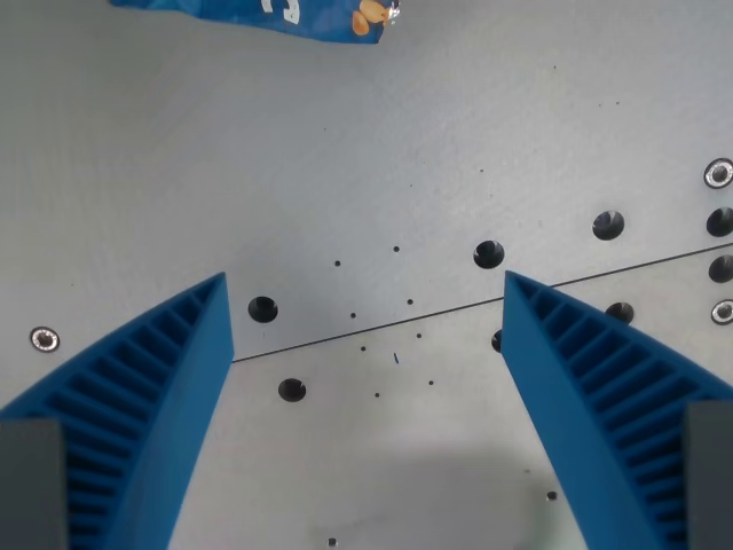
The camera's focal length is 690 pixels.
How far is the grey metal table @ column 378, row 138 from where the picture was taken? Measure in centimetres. ~37.8 cm
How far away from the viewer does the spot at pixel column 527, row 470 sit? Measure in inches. ~18.9 in
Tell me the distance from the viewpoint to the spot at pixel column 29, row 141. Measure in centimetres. ~37.4 cm
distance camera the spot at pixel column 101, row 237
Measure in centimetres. ~39.9 cm
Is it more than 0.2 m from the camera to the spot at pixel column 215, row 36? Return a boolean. true
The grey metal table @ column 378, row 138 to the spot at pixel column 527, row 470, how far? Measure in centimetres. ~25.4 cm
